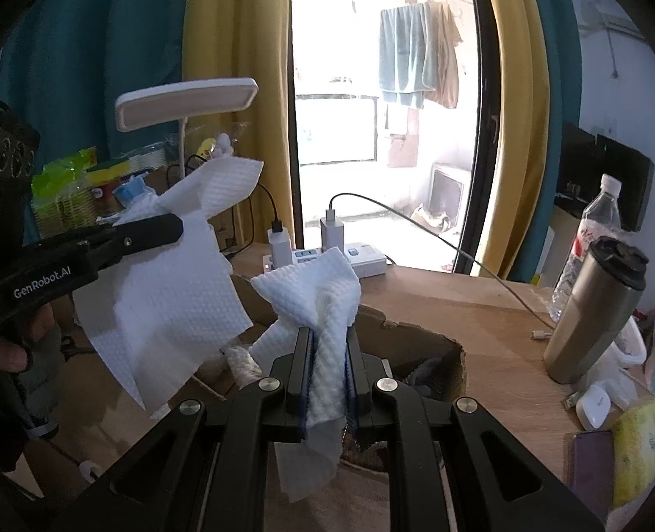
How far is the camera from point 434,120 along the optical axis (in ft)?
4.45

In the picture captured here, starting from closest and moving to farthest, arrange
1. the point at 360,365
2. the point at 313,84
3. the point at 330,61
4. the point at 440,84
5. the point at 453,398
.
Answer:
the point at 360,365 → the point at 453,398 → the point at 440,84 → the point at 330,61 → the point at 313,84

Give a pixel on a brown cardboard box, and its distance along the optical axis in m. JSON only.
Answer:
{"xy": [418, 340], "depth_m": 0.217}

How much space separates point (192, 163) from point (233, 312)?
0.975 ft

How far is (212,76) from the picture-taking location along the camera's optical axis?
0.38 meters

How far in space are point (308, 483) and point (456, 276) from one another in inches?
15.37

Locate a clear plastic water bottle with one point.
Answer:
[592, 239]

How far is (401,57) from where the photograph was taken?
1.14m

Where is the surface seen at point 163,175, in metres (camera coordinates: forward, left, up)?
(0.372, 0.287, 0.159)

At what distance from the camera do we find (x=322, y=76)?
1437mm

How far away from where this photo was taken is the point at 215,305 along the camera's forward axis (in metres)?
0.17

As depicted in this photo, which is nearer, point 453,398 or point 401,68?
point 453,398

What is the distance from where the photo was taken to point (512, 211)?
70.4cm

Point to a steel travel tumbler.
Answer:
(592,319)

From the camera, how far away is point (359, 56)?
49.90 inches

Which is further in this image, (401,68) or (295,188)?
(401,68)

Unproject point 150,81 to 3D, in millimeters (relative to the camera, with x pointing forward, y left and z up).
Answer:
(391, 416, 434)

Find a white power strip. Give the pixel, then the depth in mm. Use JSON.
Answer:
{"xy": [363, 260], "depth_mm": 399}

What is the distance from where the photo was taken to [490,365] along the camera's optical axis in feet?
0.80

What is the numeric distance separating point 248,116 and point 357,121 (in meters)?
1.40

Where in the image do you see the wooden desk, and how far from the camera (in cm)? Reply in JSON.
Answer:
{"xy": [478, 311], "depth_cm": 32.1}

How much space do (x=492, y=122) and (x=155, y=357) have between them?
120.3 cm
